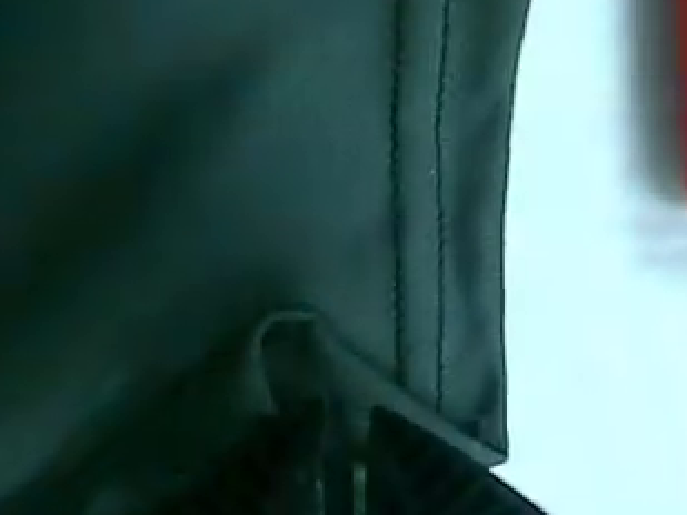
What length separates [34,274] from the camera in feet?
0.490

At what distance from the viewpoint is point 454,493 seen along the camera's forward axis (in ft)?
0.369

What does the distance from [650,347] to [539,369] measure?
19 mm

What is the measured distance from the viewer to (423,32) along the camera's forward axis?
0.145 m

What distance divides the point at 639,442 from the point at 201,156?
3.40 inches

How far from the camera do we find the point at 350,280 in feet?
0.491

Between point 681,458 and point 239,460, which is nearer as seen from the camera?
point 239,460

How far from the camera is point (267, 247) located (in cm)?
14.8

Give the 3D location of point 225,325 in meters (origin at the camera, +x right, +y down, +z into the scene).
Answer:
(-0.017, 0.010, 0.150)

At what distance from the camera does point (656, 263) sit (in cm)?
16.2

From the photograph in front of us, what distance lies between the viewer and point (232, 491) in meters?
0.113

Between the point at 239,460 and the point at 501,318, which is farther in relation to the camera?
the point at 501,318

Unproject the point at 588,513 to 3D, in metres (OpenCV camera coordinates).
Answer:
(0.042, 0.044, 0.169)

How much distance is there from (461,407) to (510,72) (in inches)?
2.06

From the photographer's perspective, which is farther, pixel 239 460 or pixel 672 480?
pixel 672 480

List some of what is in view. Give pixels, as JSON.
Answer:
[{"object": "dark shirt", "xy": [5, 154]}]

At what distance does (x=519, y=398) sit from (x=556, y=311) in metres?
0.016

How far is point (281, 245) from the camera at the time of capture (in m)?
0.148
